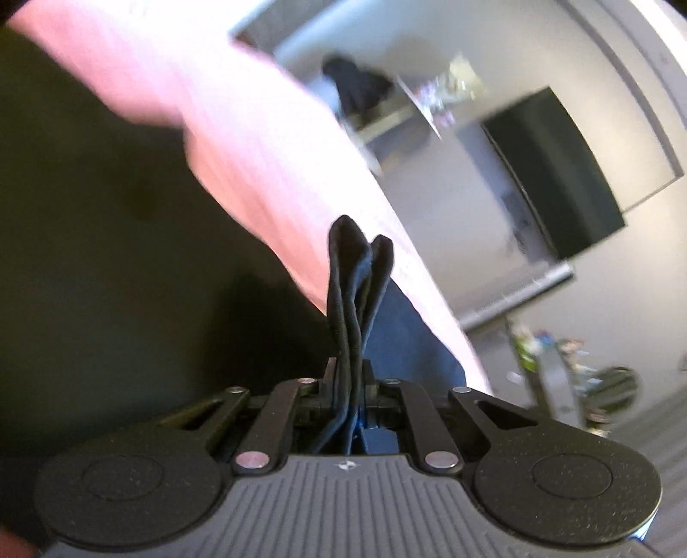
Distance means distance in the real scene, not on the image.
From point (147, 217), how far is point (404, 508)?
0.19 m

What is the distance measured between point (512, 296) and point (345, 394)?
5.629 ft

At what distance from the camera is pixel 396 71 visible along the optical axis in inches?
69.61

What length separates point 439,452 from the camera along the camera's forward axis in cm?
6.2

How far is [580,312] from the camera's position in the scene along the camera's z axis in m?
1.56

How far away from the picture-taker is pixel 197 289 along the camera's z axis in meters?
0.17

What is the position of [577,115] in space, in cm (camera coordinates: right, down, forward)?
(139.9, -106.4, 134.3)

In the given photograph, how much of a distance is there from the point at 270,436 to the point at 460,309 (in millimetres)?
2054

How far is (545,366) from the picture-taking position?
1479 mm

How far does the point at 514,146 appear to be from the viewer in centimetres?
154.8

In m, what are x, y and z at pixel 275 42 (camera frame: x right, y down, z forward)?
(-0.581, -2.013, 1.974)

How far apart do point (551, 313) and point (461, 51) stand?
1.76 m

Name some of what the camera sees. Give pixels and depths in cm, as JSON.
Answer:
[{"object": "dark wall screen", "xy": [558, 171], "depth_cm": 145.9}, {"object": "pink ribbed bedspread", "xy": [257, 150], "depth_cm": 32.3}]

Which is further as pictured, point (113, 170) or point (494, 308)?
point (494, 308)

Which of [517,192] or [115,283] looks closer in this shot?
[115,283]

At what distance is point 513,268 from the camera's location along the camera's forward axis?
5.849 ft

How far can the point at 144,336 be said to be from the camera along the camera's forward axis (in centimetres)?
13.5

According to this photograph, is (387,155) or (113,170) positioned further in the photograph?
(387,155)
